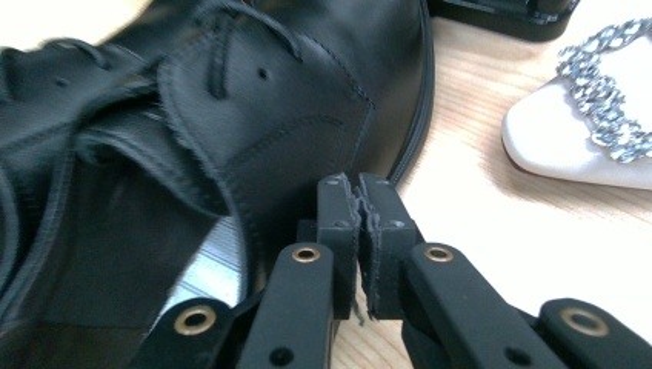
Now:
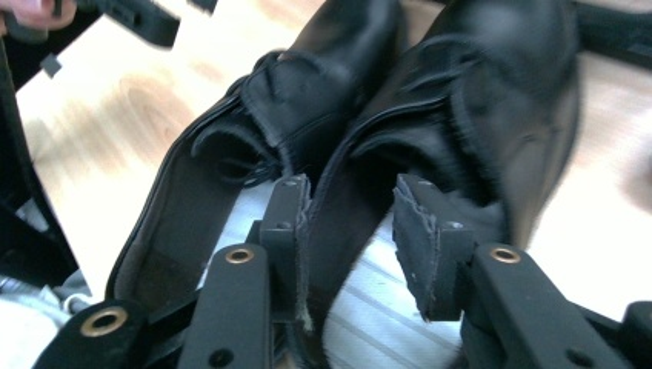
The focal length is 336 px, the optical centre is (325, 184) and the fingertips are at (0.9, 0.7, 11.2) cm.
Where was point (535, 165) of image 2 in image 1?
[341, 150]
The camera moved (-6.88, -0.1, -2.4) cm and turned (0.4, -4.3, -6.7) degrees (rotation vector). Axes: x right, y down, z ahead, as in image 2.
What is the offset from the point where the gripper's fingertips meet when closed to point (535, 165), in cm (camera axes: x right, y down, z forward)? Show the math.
Match in image 1: (341, 150)
Lens distortion: small
Without the rotation = (341, 150) rotated by (-0.4, 4.3, 6.7) degrees = (370, 156)
Disparity in x = 370 - 535 = -165 px
Pixels from centre = 370 - 325 = 45 px
Depth = (focal length * move right - pixels from centre * move ahead) / disparity = (336 * (-6.88) - 45 * (-2.4)) / (-165) = (-2311.68 - (-108)) / (-165) = -2203.68 / (-165) = 13.4 cm
Right of the camera = (x - centre x) * depth / focal length = (535 - 325) * 13.4 / 336 = 8.4 cm
Down from the camera = (y - centre y) * depth / focal length = (165 - 184) * 13.4 / 336 = -0.8 cm
Offset = (right, down, depth) - fingertips = (8.4, -0.8, 13.4) - (0.9, 0.7, 11.2) = (7.5, -1.5, 2.2) cm
Would the fingertips close on that exact spot? no
